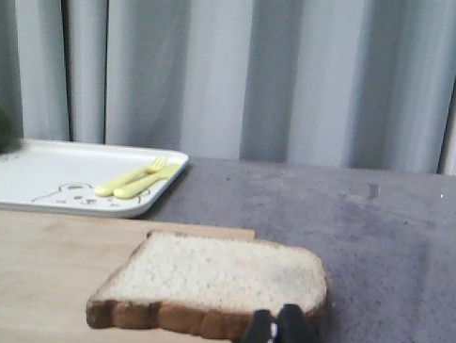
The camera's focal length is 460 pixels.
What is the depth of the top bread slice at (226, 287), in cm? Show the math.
Physical size ~ 13.5 cm
Edges: (109, 277), (324, 297)
Apparent size = sqrt((324 - 109)**2 + (297 - 277)**2) = 216 px
Depth = focal length * physical size / apparent size = 460 * 13.5 / 216 = 28.8 cm
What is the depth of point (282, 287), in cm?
29.7
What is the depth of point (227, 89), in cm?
74.2
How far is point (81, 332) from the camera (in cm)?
26.6
